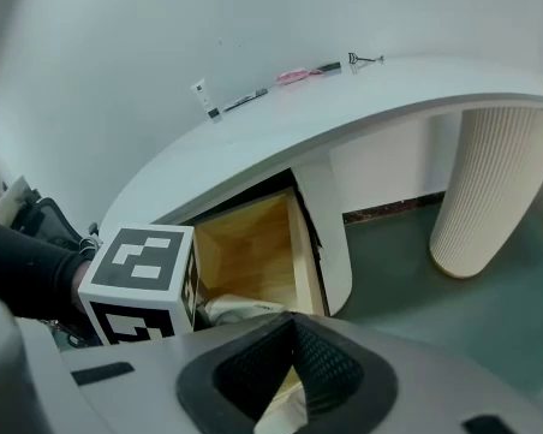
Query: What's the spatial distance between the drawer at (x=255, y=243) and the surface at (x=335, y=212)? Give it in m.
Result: 0.202m.
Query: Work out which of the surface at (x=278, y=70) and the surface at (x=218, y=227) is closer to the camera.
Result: The surface at (x=218, y=227).
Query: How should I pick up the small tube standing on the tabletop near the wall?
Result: Grip it gently around its sides so that you don't squeeze out what may be inside.
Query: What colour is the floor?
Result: The floor is a dark grey-green.
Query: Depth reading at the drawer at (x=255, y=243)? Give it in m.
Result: 0.400m.
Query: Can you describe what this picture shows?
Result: A curved white table with a ribbed leg has an open wood-lined drawer and a few small items on top, while a dark-sleeved arm reaches in beside a cube with black-and-white markers.
